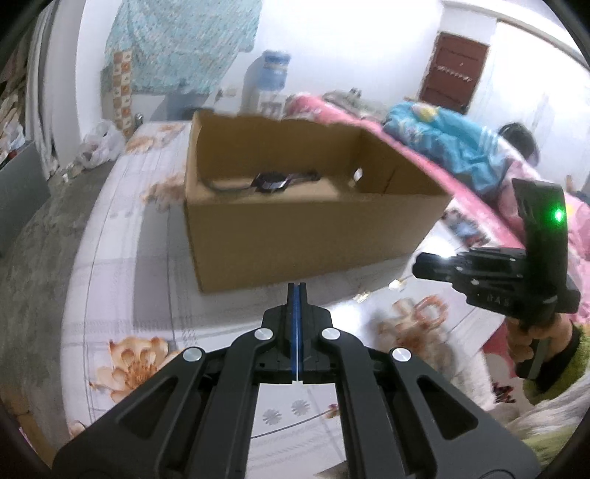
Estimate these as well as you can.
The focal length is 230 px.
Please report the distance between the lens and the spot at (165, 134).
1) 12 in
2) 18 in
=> 2
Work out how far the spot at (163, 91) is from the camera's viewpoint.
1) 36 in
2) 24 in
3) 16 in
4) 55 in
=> 4
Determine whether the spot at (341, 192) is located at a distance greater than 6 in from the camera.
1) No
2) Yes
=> 2
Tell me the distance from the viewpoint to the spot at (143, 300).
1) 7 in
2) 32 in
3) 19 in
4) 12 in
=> 1
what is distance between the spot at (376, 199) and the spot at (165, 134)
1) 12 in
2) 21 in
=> 2
